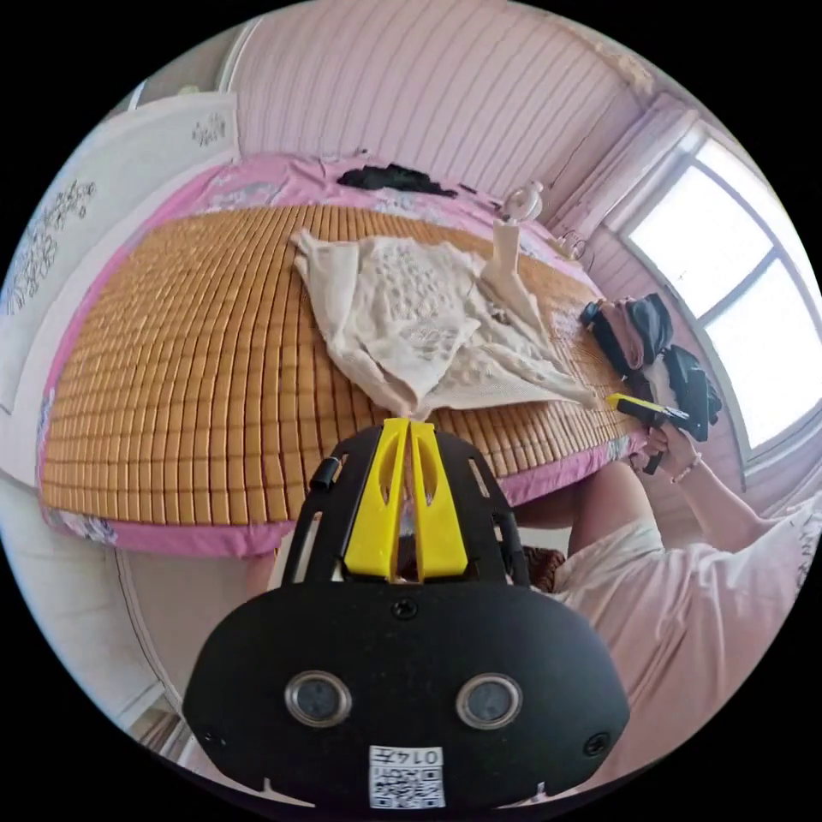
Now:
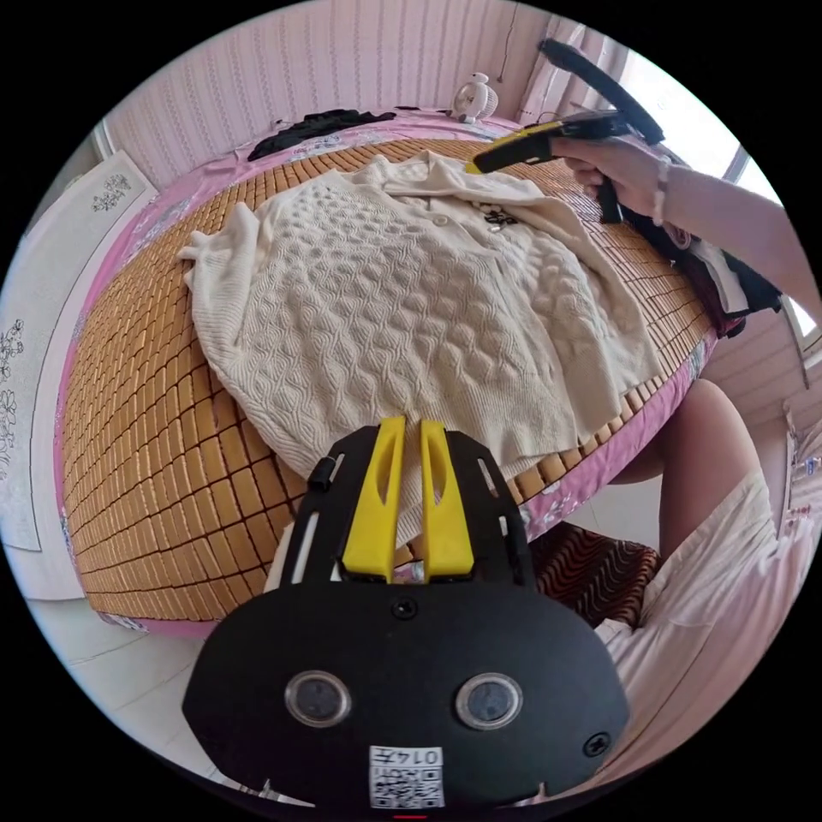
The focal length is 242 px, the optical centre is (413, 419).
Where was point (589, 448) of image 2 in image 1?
[522, 468]
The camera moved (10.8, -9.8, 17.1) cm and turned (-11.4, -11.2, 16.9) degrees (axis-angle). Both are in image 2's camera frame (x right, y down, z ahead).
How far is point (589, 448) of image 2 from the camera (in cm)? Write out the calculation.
Match in image 1: (522, 468)
Lens distortion: too large to triangulate
Estimated depth ≈ 23.0 cm
